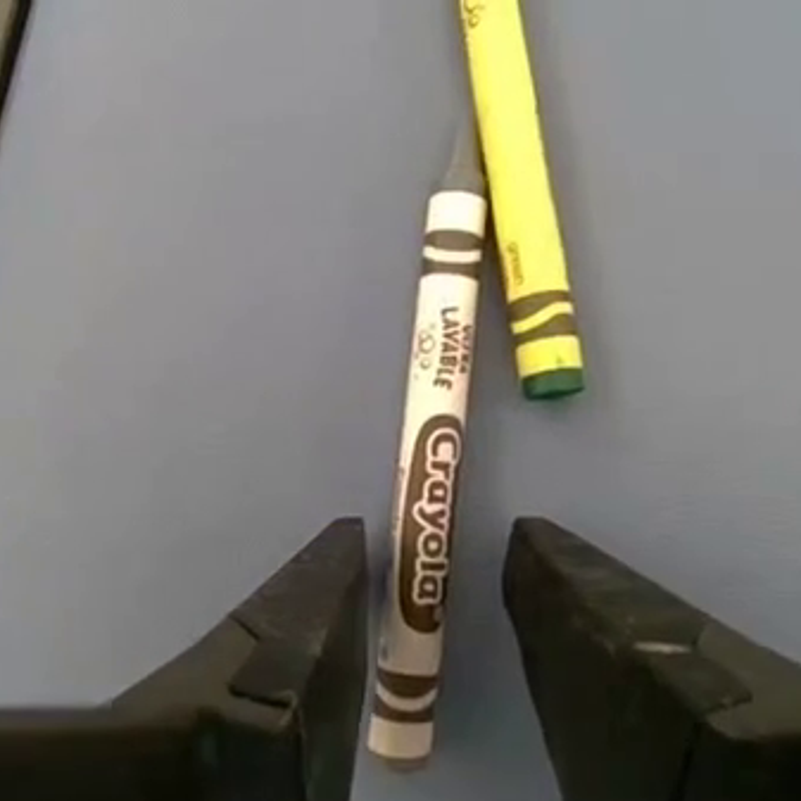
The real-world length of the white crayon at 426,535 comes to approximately 8 cm.
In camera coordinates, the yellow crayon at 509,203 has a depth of 10 cm.
